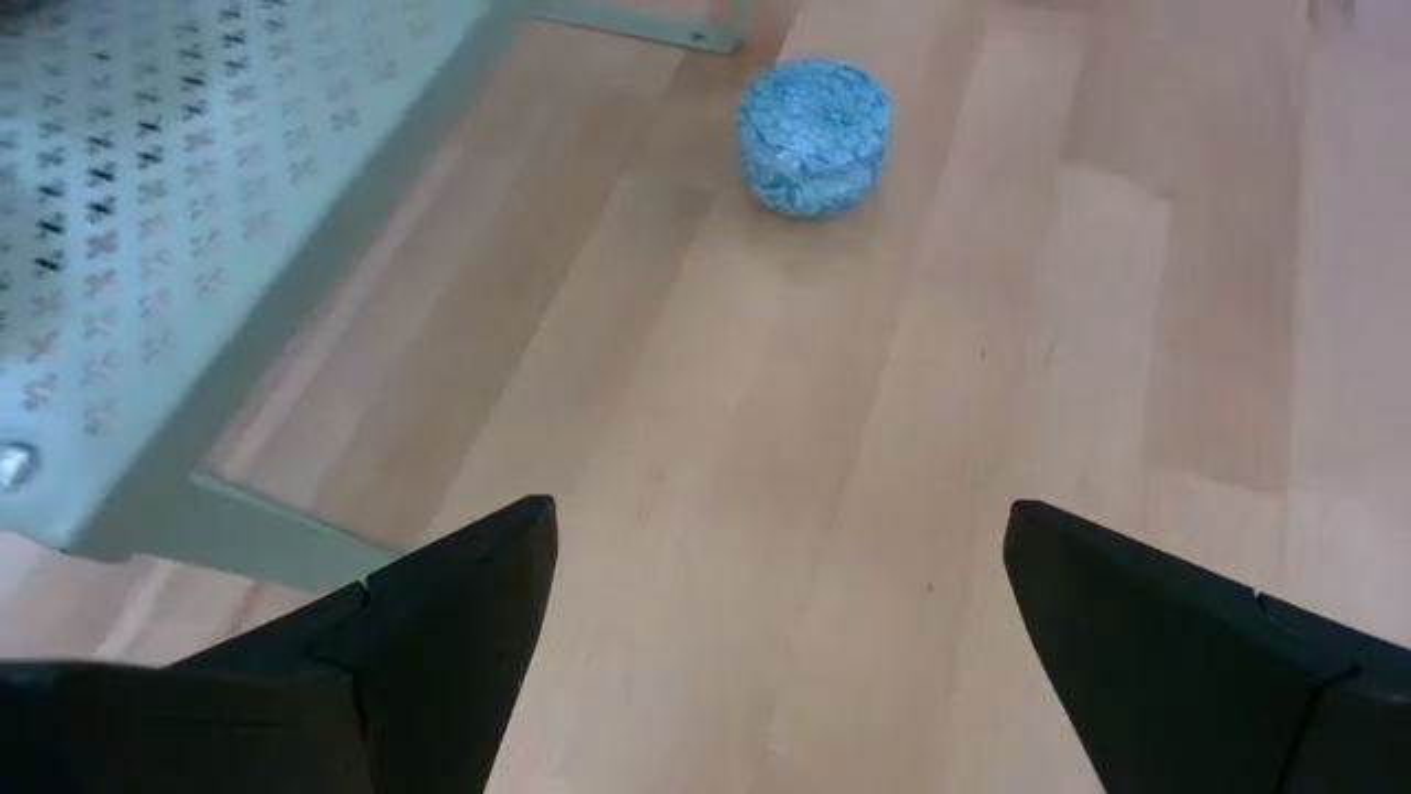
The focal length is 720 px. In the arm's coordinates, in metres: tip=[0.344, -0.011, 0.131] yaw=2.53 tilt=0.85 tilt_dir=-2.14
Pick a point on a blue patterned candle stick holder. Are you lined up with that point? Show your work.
Blue patterned candle stick holder: at (816, 109)
Spot straight below the gripper: (769, 668)
Offset right in the image ≈ 0.027 m
Offset up in the image ≈ 0.200 m
Image right, in the arm's axes = (cos(yaw), sin(yaw)) = (cos(2.53), sin(2.53)) = (-0.819, 0.574)
Image up, in the arm's axes = (-sin(yaw), cos(yaw)) = (-0.574, -0.819)
Move = offset right * image right + offset up * image up = 0.027 * (-0.819, 0.574) + 0.200 * (-0.574, -0.819) = (-0.137, -0.148) m
Goal = tip + move = (0.344, -0.011) + (-0.137, -0.148) = (0.207, -0.159) m
Length of the move = sqrt((-0.137)^2 + (-0.148)^2) = 0.202 m
Lined up (within 0.02 m)? 0.202 >= 0.02, so no
